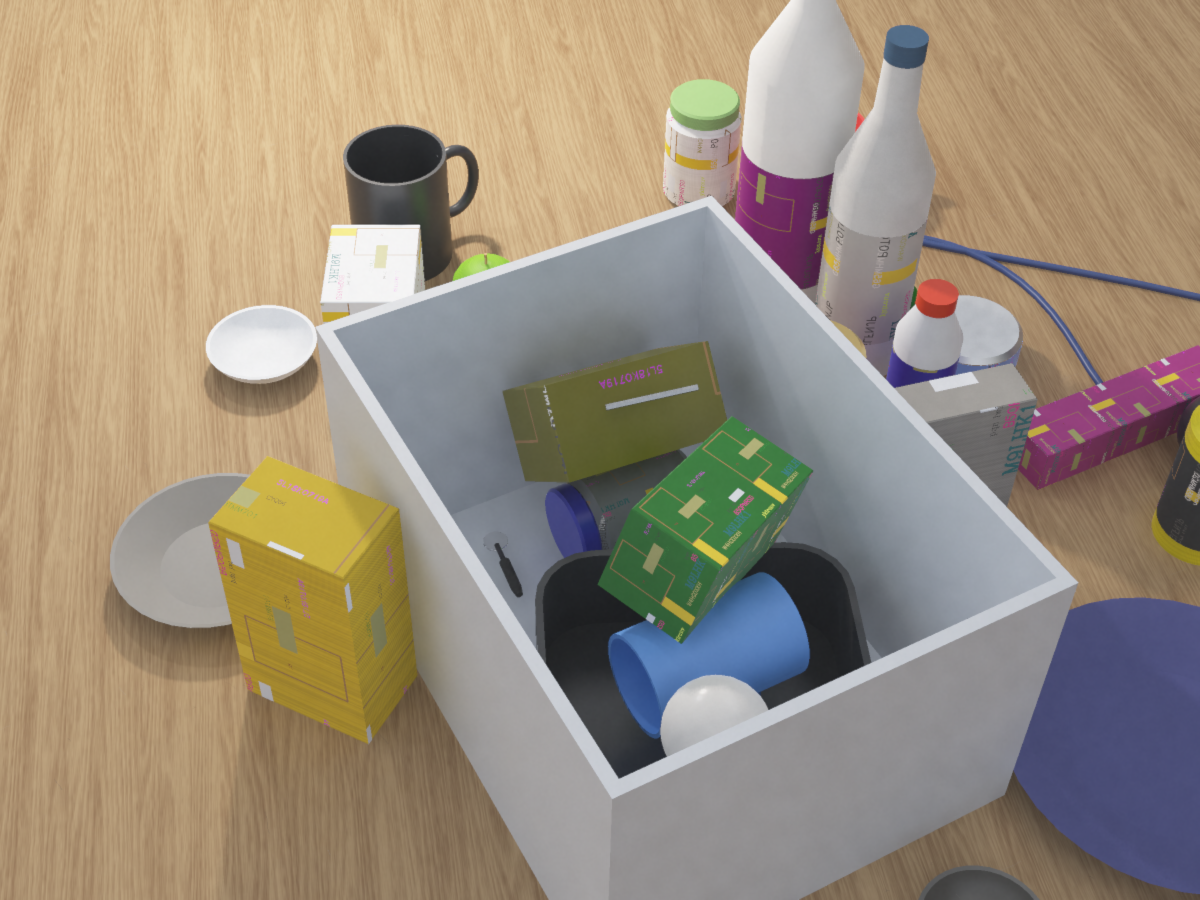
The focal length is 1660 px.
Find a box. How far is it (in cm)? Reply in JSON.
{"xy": [1109, 419], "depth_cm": 128.7}
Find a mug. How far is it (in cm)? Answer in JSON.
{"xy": [411, 199], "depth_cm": 138.1}
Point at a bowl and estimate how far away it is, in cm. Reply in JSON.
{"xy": [261, 344], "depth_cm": 138.4}
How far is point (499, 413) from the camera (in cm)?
120.9
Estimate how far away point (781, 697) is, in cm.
114.1
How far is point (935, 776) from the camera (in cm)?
102.0
